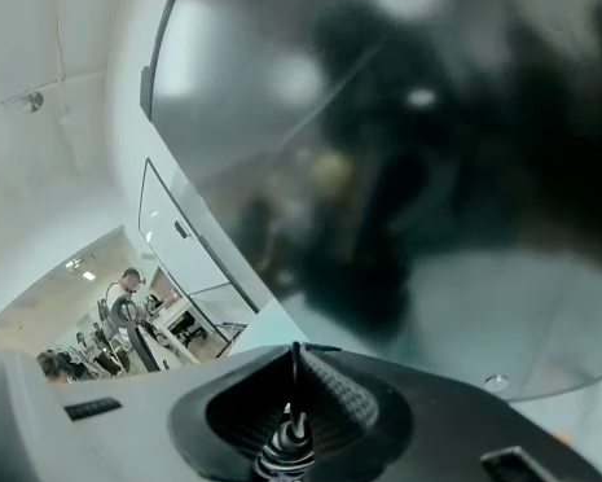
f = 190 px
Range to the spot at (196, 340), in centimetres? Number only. 273.5
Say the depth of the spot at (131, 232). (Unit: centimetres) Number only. 222.9
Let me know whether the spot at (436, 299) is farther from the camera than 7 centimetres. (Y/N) Y.
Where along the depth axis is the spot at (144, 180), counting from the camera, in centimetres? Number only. 105.1
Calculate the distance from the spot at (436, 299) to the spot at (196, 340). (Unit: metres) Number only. 3.554
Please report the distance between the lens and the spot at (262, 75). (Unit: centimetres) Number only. 8.2
